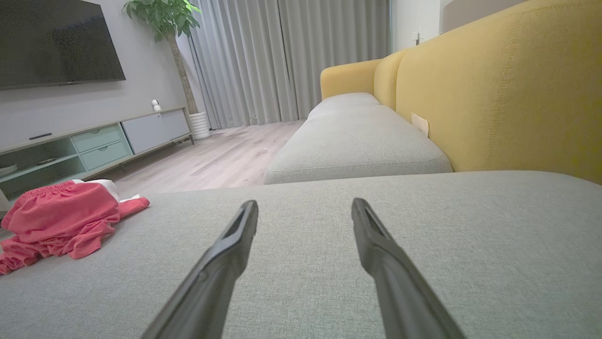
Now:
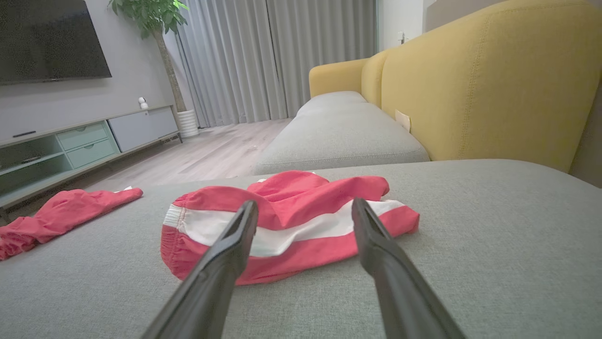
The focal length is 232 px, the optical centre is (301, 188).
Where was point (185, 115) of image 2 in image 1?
[197, 117]
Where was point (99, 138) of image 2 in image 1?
[112, 140]
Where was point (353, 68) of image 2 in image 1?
[366, 70]
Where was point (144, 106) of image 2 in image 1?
[156, 108]
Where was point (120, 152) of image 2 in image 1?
[133, 154]
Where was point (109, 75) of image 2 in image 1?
[123, 78]
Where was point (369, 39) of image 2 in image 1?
[382, 39]
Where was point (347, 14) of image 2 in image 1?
[359, 15]
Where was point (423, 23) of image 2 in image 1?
[440, 23]
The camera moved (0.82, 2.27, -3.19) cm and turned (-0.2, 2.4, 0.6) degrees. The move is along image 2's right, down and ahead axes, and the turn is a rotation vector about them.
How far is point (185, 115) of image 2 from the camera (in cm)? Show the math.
Same point in image 1: (197, 117)
Lens distortion: small
With the camera's turn undone = (197, 117) rotated by (0.2, -2.4, -0.6) degrees = (184, 116)
Shift in x = 184 − 185 = -1 px, too small to triangulate
Depth by eye ≈ 330.1 cm
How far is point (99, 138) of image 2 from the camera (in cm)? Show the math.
Same point in image 1: (112, 140)
Lens distortion: too large to triangulate
Depth by eye ≈ 201.1 cm
